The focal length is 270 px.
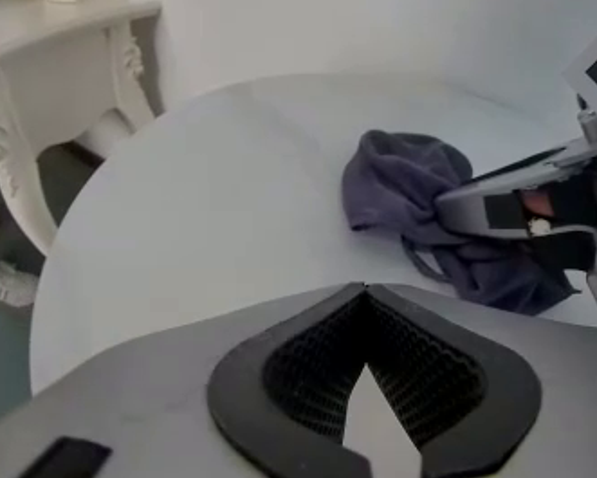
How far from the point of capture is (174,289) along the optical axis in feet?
0.474

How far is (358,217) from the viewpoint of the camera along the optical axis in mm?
173

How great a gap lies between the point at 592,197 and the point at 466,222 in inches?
2.94

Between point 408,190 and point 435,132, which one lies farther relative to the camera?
point 435,132

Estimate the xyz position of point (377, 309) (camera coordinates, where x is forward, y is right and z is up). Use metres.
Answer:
(0.100, 0.028, -0.027)

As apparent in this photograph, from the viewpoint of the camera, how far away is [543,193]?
96 millimetres

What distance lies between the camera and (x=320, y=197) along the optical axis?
0.192 m

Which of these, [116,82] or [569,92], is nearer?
[569,92]

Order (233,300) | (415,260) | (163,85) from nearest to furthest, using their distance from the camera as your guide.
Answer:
1. (233,300)
2. (415,260)
3. (163,85)

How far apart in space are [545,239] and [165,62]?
0.772m

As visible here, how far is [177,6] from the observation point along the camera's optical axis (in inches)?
17.41

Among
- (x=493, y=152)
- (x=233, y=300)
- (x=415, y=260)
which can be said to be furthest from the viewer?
(x=493, y=152)

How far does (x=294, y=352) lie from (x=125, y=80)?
0.703 meters

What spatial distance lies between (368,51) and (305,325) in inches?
18.57

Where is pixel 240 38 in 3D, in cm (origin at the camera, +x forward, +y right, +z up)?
(45.2, -13.5, 38.5)

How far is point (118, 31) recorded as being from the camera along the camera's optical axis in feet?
1.412

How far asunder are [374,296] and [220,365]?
5.8 centimetres

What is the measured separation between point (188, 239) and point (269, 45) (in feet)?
1.508

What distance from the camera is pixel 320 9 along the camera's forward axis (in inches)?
14.09

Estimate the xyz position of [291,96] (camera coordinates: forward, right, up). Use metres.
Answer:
(0.267, -0.013, 0.150)

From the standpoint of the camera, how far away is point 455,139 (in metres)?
0.263

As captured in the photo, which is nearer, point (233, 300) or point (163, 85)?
point (233, 300)

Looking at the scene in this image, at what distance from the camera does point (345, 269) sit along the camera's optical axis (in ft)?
0.535
